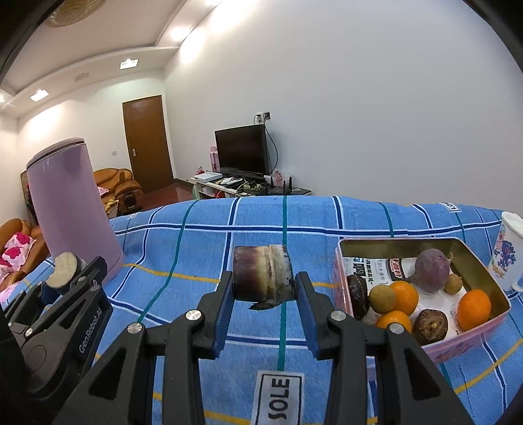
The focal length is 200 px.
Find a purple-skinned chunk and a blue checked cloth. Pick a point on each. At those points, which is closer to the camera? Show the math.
Purple-skinned chunk: at (261, 278), depth ≈ 10.7 cm
Blue checked cloth: at (195, 255), depth ≈ 27.6 cm
Depths: 10.7 < 27.6
Answer: purple-skinned chunk
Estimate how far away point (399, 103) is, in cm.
79.3
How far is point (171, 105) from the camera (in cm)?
315.6
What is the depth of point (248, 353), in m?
0.153
